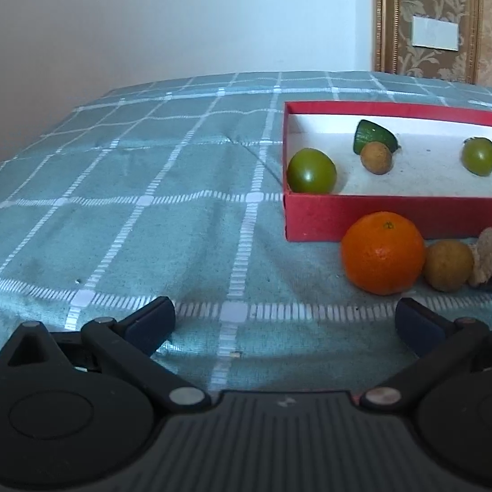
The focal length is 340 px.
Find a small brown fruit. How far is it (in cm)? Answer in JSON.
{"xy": [375, 156], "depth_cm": 25.3}
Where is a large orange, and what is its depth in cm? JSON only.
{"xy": [383, 251], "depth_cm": 15.1}
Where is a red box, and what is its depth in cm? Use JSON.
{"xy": [428, 168], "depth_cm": 27.7}
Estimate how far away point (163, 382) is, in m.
0.066
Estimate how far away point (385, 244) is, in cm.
15.3
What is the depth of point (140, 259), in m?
0.192
